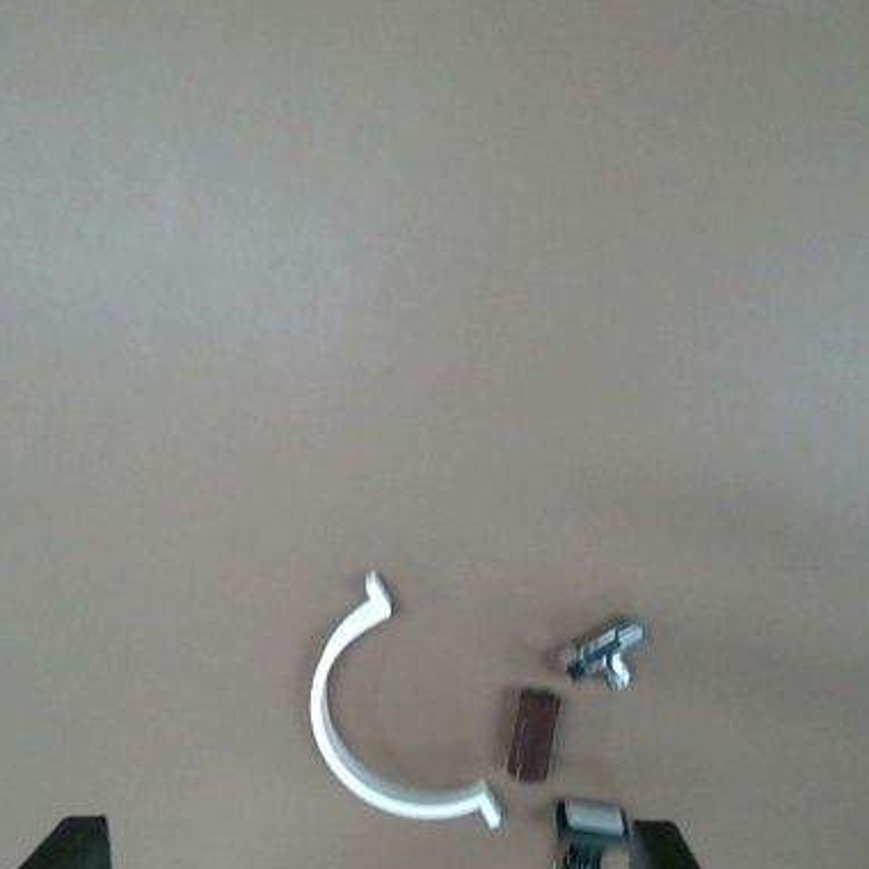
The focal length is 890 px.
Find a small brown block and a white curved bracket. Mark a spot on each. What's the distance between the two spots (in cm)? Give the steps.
Small brown block: at (538, 710), depth ≈ 61.4 cm
White curved bracket: at (389, 799), depth ≈ 63.3 cm
Offset in the image plane ≈ 12.4 cm
Depth offset = 63.3 - 61.4 = 1.9 cm
Straight-line distance = √(offset in the image plane² + depth offset²) = √(12.4² + 1.9²) = 12.5 cm
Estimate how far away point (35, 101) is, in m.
0.567
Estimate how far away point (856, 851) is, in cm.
64.9
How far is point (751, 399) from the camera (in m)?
0.589
